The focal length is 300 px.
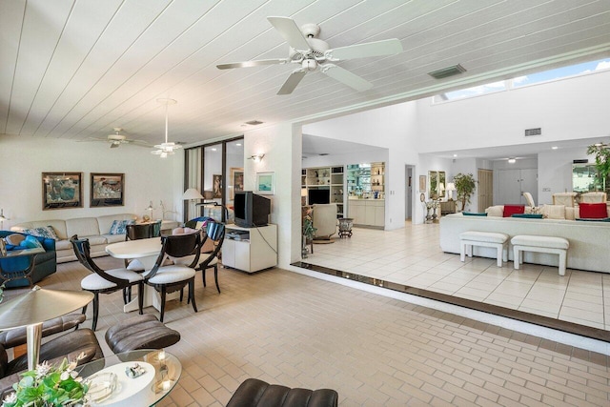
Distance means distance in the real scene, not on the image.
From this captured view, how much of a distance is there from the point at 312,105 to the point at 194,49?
2049mm

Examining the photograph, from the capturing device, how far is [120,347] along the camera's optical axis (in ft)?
7.00

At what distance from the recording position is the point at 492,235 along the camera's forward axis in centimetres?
525

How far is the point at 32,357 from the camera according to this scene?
4.68 ft

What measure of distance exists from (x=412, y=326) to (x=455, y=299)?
0.81 meters

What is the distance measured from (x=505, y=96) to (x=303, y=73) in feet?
29.6

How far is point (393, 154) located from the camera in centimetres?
967

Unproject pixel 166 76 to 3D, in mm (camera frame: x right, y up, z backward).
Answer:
(-1452, 1327, -3123)

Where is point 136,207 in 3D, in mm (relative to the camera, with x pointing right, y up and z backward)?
(-4425, -100, -7848)

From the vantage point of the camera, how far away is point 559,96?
25.7 ft

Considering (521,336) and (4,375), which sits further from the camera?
(521,336)

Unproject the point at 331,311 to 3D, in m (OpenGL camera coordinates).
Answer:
(0.31, -1.28, -3.54)

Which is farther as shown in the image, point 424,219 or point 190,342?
point 424,219

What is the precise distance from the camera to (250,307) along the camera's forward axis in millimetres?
3682

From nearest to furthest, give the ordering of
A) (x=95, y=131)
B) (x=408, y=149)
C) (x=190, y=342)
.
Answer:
1. (x=190, y=342)
2. (x=95, y=131)
3. (x=408, y=149)

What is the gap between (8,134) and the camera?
6152 mm

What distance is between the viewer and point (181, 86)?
3.42m

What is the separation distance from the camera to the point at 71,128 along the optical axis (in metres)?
5.67

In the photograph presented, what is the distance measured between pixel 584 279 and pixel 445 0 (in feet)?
15.8

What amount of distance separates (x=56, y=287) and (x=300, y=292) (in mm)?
3755

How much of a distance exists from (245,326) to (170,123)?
13.0 ft

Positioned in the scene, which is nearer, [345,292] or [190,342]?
[190,342]

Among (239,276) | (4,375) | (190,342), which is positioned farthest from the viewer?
(239,276)
